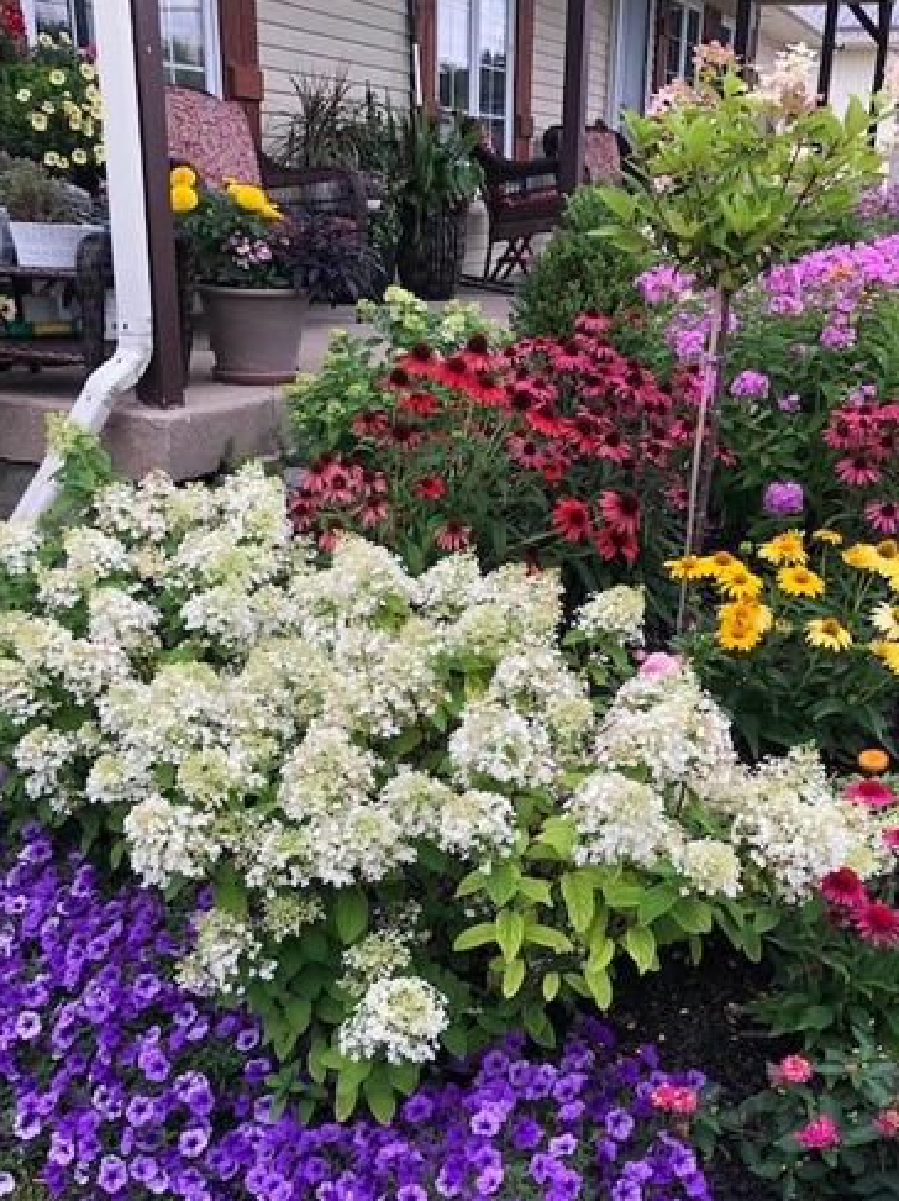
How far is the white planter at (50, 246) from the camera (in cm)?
393.2
